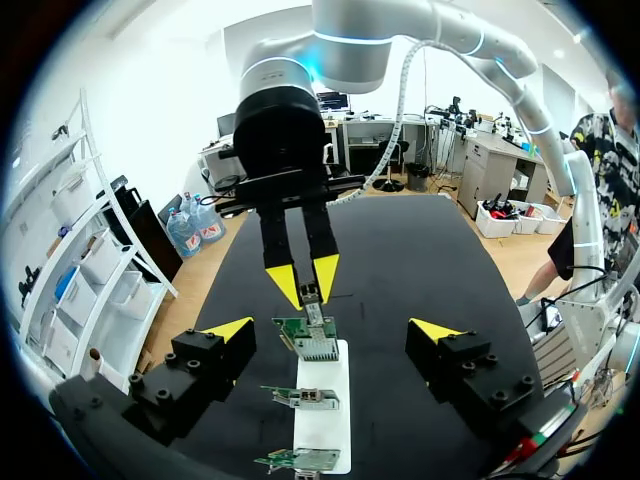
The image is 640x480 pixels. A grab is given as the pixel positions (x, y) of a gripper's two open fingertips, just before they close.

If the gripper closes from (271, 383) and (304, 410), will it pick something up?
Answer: No

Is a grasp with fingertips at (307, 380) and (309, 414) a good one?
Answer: Yes

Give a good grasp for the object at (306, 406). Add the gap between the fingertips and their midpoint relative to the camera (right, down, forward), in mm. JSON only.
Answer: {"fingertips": [[301, 376], [304, 418]], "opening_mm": 56, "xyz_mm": [-31, 181, 199]}

